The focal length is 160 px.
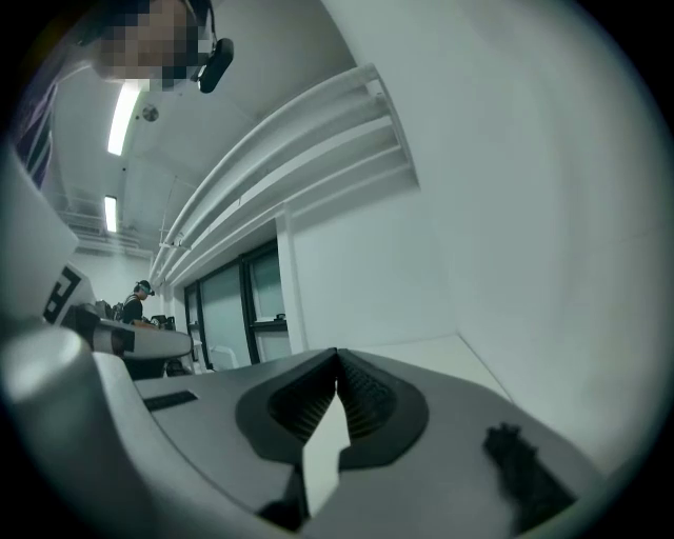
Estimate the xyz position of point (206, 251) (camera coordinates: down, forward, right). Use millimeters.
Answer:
(-273, 1948, -1959)

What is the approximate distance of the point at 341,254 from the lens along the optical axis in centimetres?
98.7

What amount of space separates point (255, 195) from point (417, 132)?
4.198ft

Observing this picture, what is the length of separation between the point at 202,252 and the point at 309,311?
6.903ft

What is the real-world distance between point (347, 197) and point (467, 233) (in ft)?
2.572

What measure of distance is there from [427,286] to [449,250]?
22.0 centimetres

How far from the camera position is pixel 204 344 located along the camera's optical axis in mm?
2232

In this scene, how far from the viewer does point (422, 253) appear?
783 millimetres

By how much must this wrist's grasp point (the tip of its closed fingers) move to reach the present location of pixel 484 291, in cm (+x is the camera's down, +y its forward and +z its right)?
(1.2, 26.5, 44.2)

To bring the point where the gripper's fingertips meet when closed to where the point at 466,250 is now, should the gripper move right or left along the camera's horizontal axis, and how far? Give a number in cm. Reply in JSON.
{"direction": "right", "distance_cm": 44.5}

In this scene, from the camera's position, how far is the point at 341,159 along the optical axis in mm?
1041

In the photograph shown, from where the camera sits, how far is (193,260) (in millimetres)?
2086

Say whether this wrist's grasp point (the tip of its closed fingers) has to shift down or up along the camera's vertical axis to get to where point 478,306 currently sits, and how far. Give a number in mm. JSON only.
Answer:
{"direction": "down", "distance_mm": 74}

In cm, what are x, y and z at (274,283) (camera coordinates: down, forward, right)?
(15.5, 163.9, -69.9)

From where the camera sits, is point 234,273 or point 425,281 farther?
point 234,273

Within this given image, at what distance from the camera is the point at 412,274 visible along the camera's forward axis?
0.797 metres

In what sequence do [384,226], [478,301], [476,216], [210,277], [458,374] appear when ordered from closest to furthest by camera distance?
[476,216], [458,374], [478,301], [384,226], [210,277]

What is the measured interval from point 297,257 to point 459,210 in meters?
1.002

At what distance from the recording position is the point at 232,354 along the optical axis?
1.901 m

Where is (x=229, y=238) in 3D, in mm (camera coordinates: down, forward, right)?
(-344, 1535, -1216)

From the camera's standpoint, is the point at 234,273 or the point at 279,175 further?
the point at 234,273

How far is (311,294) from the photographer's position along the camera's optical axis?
1.055 m

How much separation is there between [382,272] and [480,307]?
1.700ft

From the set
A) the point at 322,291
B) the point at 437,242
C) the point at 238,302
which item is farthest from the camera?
the point at 238,302

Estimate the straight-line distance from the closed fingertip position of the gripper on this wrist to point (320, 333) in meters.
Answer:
0.969

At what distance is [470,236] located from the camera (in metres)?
0.406

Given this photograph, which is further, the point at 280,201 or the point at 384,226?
the point at 280,201
